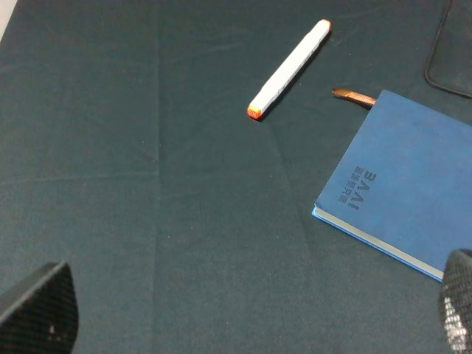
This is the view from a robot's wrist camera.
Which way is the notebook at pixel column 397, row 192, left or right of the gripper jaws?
right
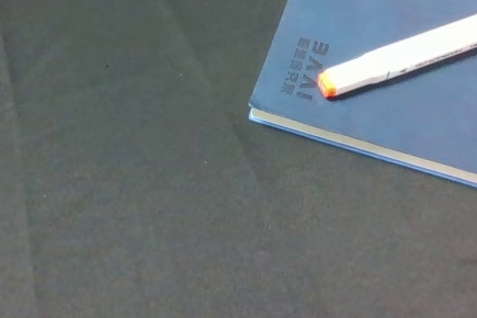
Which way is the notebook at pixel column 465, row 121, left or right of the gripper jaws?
right
